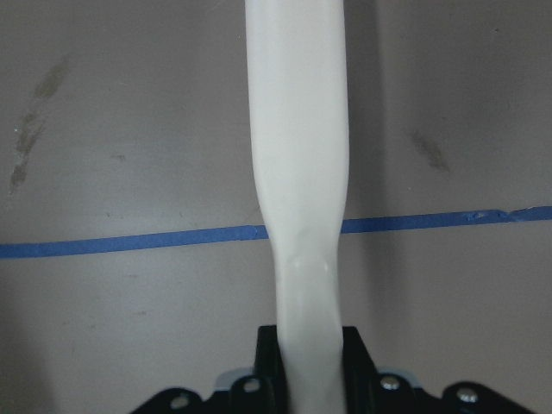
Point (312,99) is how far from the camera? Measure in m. I'd say 0.158 m.
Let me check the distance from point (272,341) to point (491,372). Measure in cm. I get 23.1 cm.
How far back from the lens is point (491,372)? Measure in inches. That's 11.6 in.
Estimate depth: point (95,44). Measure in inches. It's 10.2 in away.
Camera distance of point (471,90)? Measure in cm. 27.1 cm from the camera.
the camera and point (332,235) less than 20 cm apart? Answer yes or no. yes
